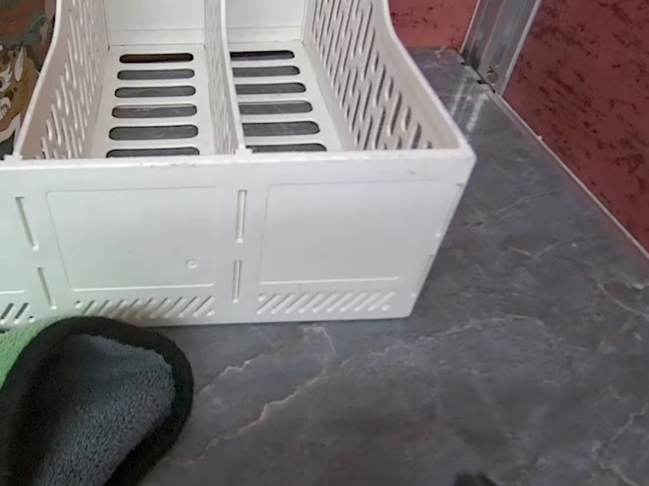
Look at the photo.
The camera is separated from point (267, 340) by 23.6 cm.
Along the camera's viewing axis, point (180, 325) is 23.0 cm out.
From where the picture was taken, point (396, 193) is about 20.2 cm away.
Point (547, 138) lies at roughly 47.2 cm from the camera.
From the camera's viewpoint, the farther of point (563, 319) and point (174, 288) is point (563, 319).
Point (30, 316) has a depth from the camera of 20.4 cm.
